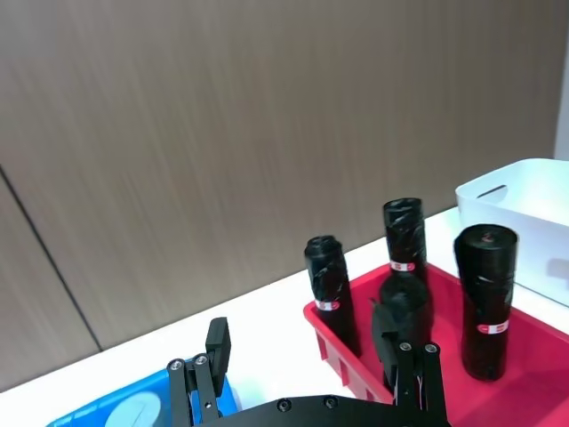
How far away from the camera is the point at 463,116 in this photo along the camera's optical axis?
0.671 metres

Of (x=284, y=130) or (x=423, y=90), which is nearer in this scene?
(x=284, y=130)

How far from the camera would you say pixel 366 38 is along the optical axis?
0.549m

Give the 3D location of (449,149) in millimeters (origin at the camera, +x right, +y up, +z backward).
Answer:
(321, 114, -684)

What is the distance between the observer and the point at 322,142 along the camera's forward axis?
1.878 feet

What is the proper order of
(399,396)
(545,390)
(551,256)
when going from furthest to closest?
1. (551,256)
2. (545,390)
3. (399,396)

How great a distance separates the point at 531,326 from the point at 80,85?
0.563m

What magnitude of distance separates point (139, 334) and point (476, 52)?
76.3 centimetres

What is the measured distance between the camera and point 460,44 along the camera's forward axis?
619 mm

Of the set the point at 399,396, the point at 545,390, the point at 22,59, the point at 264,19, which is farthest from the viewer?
the point at 264,19

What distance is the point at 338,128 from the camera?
1.890ft

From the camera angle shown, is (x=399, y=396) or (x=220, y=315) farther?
(x=220, y=315)

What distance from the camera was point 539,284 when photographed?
17.90 inches

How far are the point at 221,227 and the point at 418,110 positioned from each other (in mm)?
403

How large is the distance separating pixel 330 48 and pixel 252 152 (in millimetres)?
198

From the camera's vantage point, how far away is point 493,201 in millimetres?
583

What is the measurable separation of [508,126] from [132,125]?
0.725 metres

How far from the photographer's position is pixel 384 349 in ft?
0.523

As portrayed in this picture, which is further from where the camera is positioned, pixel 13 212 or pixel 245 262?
pixel 245 262

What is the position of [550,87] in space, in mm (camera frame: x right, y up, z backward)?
(568, 258, -743)

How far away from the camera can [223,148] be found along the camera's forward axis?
1.681 feet

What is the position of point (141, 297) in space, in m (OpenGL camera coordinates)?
(-0.218, -0.135, -0.529)

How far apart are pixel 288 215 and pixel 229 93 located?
0.704 feet
